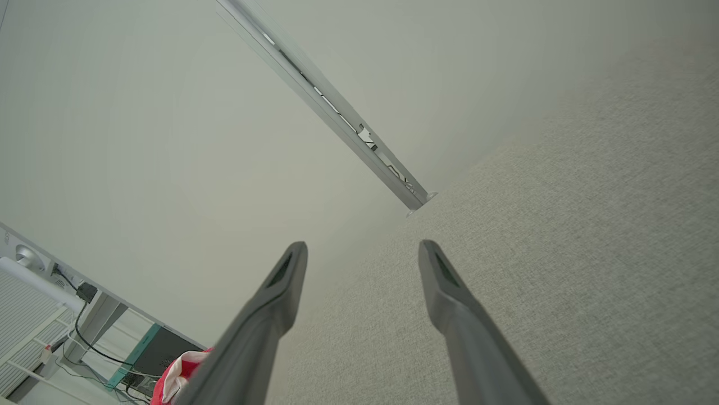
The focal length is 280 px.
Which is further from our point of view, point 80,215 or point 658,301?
point 80,215

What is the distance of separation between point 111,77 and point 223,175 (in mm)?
324

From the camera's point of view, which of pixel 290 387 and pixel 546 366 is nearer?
pixel 546 366

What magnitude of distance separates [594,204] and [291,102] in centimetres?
59.3

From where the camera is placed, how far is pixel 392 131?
66.5cm

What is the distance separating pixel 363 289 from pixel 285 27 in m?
0.550

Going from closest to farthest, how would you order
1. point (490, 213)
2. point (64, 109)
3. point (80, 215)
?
1. point (490, 213)
2. point (64, 109)
3. point (80, 215)

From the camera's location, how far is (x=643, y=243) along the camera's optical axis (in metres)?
0.166

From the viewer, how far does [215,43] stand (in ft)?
1.942

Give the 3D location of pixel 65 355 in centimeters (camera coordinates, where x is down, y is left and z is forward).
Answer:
(61.7, 116.3, 104.1)

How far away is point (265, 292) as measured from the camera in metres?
0.079

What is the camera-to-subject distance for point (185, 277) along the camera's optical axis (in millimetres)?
885

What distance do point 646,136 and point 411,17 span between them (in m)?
0.479

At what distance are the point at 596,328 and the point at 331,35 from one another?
631 mm

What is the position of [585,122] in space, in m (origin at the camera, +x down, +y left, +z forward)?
(-0.086, -0.252, 0.297)

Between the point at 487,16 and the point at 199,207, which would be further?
the point at 199,207

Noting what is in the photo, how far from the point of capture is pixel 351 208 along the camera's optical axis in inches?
29.59

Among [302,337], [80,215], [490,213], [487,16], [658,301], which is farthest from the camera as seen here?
[80,215]

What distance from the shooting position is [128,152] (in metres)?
0.704

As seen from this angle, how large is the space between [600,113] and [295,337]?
48.8 centimetres

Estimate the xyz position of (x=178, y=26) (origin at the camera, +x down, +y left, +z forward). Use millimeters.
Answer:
(-369, 377, 574)

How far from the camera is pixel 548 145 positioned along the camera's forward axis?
0.316 metres

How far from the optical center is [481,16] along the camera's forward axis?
1.777 ft
